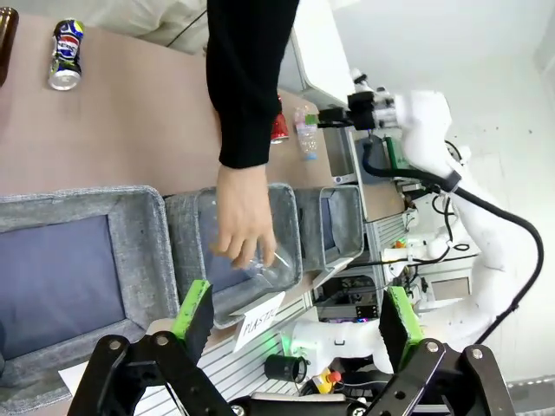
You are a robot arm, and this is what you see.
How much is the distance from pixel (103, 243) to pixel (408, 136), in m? 0.632 m
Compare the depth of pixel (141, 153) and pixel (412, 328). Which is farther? Pixel (141, 153)
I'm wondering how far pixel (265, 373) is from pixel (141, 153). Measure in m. 0.717 m
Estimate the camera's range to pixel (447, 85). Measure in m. 2.674 m
